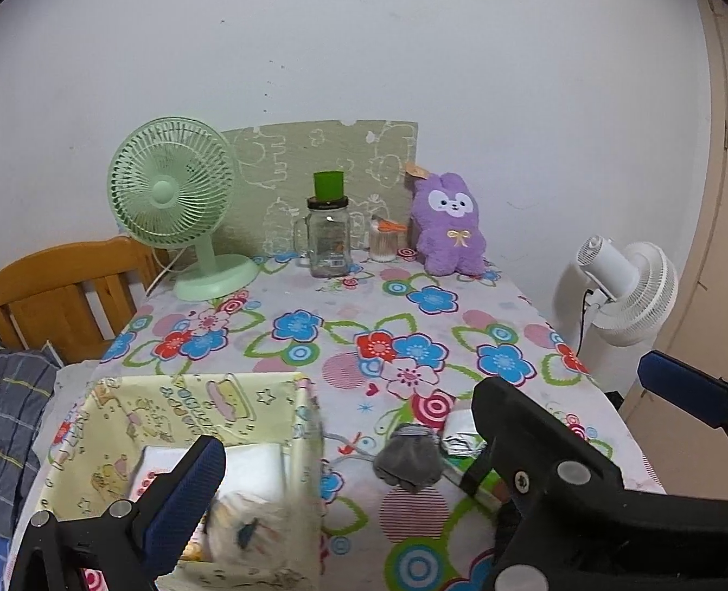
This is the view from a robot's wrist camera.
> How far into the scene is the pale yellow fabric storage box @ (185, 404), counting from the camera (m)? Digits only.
0.235
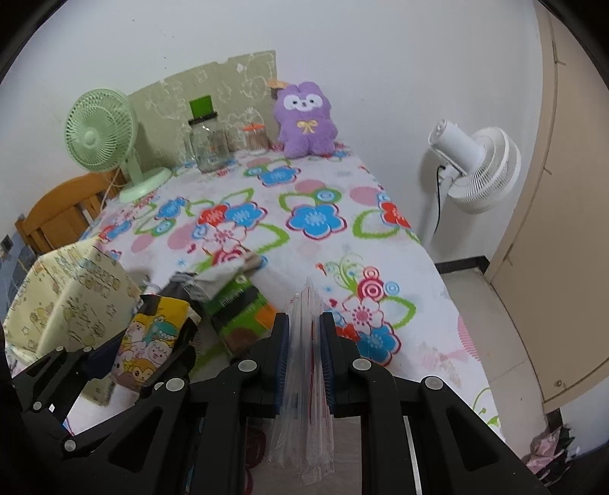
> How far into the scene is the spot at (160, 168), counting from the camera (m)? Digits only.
0.554
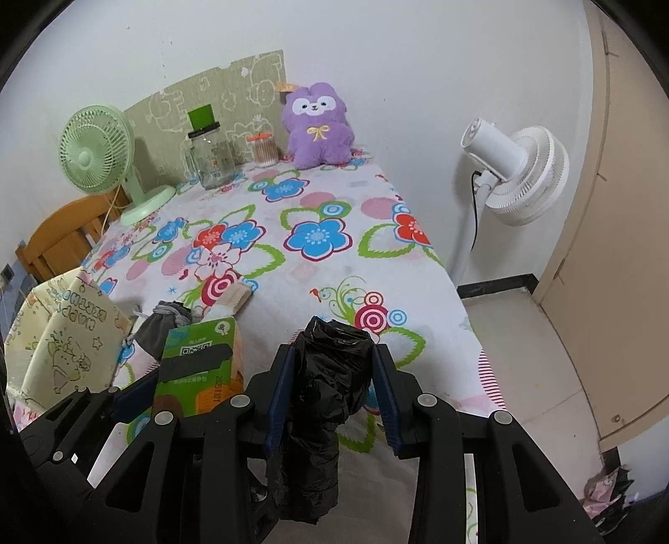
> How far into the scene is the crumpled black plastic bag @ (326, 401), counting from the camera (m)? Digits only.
0.102
